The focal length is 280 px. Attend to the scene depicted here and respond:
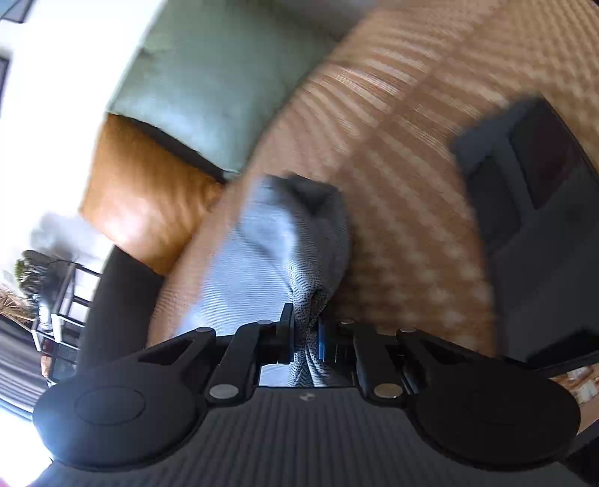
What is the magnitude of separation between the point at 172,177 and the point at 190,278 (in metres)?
0.267

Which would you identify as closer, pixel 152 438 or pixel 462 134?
pixel 152 438

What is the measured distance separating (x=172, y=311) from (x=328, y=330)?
2.006ft

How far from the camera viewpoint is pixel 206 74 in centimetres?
43.7

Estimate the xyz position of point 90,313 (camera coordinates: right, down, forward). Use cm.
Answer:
(-70.3, 19.2, 69.6)

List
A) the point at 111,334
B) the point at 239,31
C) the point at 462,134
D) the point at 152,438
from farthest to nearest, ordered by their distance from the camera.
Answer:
1. the point at 111,334
2. the point at 239,31
3. the point at 462,134
4. the point at 152,438

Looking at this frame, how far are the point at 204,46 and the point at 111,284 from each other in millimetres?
798

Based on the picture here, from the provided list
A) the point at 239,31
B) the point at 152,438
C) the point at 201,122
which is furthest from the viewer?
the point at 201,122

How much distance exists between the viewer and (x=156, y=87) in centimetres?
45.7

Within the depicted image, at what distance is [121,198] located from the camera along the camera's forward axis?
0.641 m

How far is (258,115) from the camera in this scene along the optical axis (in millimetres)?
501

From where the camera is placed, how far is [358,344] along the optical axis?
0.084 m

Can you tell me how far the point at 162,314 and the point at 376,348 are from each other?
751 millimetres

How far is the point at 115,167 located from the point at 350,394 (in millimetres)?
780

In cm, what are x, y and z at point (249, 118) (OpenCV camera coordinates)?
(-11.7, -27.0, 50.7)

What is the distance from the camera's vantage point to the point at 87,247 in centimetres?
95.2

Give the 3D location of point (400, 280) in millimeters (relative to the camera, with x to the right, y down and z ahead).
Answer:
(57, 16, 167)

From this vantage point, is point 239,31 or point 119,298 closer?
point 239,31

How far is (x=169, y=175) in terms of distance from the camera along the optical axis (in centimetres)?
62.5

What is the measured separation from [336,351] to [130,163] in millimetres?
724

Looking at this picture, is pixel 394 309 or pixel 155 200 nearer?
pixel 394 309

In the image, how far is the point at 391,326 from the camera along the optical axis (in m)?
0.160

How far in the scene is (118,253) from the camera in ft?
2.872
